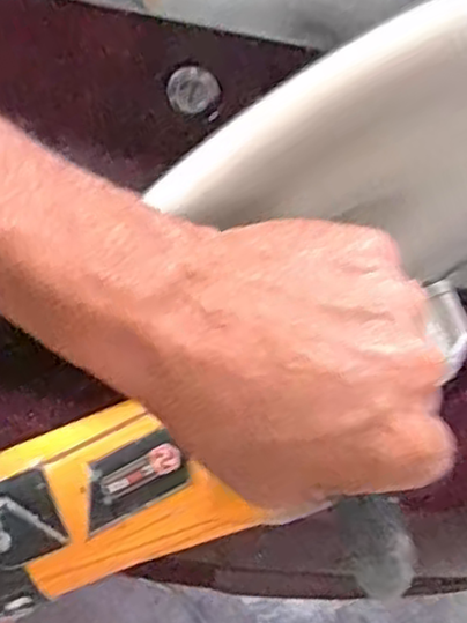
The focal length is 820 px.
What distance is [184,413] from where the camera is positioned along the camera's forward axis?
257 mm

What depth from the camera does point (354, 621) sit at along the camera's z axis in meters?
1.17

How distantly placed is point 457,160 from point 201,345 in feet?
0.61

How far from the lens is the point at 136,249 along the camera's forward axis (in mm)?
254

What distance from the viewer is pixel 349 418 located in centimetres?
25.1

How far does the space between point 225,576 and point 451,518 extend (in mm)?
205

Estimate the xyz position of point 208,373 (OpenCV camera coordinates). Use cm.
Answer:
(-0.8, 1.9, 25.0)

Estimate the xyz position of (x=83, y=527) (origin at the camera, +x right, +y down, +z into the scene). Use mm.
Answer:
(-65, 93, 342)

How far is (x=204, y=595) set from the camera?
115.7 centimetres

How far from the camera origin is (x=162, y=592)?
114.0 cm

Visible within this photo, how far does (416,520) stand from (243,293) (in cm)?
52.0

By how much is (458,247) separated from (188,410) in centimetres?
24.6

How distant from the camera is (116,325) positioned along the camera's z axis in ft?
0.81

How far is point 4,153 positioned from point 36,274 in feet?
0.13

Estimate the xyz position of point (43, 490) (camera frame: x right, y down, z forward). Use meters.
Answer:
(-0.083, 0.078, 0.347)

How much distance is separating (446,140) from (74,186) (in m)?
0.17

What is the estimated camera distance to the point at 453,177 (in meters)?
0.40

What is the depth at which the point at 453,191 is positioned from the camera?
1.337ft
